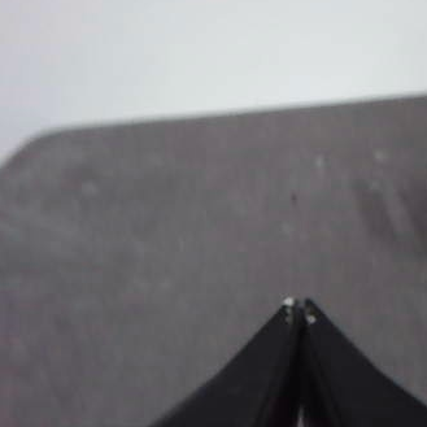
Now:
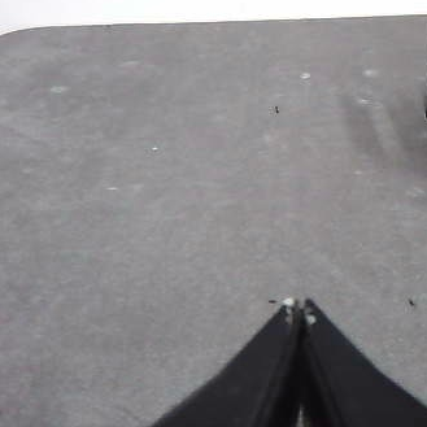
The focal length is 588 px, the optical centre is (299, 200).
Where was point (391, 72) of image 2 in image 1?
[400, 154]
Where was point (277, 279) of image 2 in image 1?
hidden
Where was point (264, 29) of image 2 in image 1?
[278, 117]
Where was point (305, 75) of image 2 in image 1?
[320, 162]
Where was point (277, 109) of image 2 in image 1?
[294, 198]
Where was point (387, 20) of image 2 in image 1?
[394, 102]
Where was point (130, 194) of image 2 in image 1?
[160, 291]
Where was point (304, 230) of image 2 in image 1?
hidden
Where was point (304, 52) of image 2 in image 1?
[317, 139]
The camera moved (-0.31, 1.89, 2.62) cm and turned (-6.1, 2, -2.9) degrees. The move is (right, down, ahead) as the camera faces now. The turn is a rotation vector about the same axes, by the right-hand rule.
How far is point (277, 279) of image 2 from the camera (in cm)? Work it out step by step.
In image 1: hidden, so can't triangulate
Depth ≈ 32.5 cm
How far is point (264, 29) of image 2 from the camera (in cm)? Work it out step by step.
In image 1: (278, 117)
Lens distortion: small
With the camera's turn undone = (278, 117) rotated by (6.1, -2, 2.9) degrees = (263, 50)
Shift in y = 50 - 29 = 21 px
Pixels from centre = 50 - 200 = -150 px
Depth = (focal length × move down - pixels from centre × move ahead) / shift = (588 × 1.89 - (-150) × 2.62) / 21 = (1111.32 - (-393)) / 21 = 1504.32 / 21 = 71.6 cm
